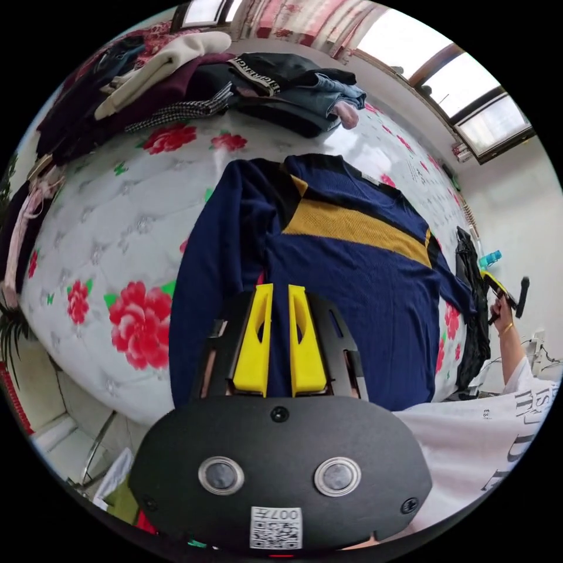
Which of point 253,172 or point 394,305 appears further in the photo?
point 394,305

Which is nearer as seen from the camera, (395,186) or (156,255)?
(156,255)

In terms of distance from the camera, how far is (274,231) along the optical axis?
8.60 inches

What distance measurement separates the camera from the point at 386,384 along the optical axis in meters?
0.247

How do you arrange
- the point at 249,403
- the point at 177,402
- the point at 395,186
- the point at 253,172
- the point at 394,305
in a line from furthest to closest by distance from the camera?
the point at 395,186, the point at 394,305, the point at 253,172, the point at 177,402, the point at 249,403

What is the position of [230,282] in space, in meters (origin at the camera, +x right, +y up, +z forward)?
(-0.066, 0.004, 0.198)

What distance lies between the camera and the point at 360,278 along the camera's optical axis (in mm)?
257

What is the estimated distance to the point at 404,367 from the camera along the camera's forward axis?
0.874ft

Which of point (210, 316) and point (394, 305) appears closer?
point (210, 316)

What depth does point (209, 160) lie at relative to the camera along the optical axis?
8.97 inches

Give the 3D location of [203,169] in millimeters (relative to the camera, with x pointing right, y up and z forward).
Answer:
(-136, 200, 222)

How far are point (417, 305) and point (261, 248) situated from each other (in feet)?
1.165

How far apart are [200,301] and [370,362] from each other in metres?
0.281

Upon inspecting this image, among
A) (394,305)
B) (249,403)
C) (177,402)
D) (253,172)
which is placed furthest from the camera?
(394,305)

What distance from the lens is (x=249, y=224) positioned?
0.654ft

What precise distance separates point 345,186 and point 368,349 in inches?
12.26

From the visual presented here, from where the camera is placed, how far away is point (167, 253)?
0.190 metres

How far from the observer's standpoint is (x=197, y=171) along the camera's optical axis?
0.219 metres

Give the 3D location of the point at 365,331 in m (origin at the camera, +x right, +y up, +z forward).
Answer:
(0.136, -0.075, 0.247)

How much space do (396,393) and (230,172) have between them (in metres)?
0.515

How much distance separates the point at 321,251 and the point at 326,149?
28.8 centimetres

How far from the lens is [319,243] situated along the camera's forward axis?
24.5cm

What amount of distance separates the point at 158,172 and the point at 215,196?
0.463 ft
